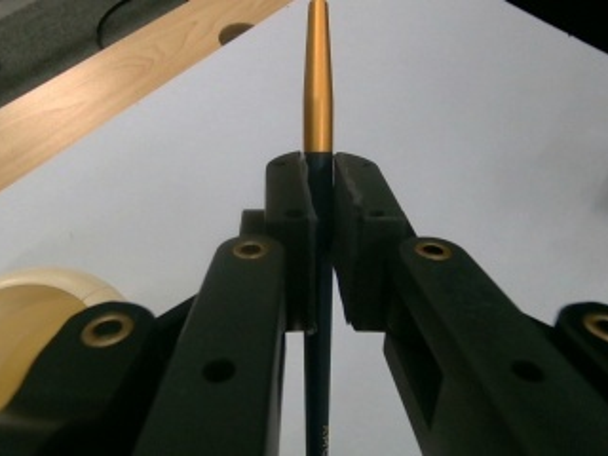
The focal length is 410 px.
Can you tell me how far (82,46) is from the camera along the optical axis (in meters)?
1.364

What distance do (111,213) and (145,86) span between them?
0.510ft

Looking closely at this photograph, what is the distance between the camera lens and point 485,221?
33.6 centimetres

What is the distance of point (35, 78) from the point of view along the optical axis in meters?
1.279

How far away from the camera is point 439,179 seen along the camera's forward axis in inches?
13.83

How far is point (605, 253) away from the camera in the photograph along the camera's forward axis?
13.17 inches

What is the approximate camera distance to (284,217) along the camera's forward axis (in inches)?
3.37

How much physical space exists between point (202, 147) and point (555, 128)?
0.328 metres

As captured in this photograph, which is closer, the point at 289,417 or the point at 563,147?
the point at 289,417

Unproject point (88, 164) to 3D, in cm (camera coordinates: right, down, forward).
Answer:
(-17.5, -5.1, 32.8)

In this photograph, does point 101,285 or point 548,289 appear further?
point 548,289

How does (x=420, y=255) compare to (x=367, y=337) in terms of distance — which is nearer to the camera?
(x=420, y=255)

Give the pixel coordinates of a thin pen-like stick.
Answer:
[316, 86]

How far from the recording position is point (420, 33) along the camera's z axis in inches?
17.23

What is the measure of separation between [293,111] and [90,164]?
178mm

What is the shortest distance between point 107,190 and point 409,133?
0.853ft

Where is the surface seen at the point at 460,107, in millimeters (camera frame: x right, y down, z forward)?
(148, -114, 393)

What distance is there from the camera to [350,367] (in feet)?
0.892
